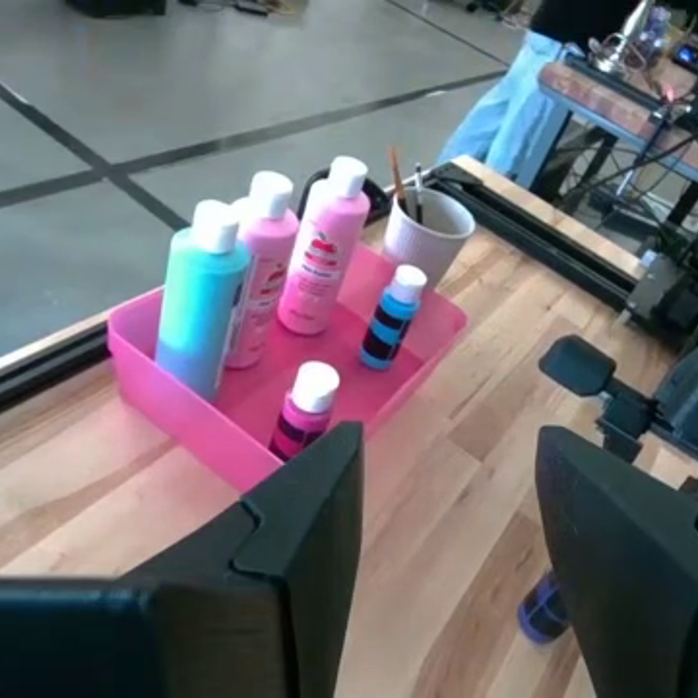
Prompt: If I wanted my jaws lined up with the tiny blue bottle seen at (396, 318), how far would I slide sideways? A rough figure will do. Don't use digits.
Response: one centimetre to the left

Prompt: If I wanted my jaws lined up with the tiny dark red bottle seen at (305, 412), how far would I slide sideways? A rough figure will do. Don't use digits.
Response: seven centimetres to the left

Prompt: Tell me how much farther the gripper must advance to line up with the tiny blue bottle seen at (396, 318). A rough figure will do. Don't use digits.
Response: forty-two centimetres

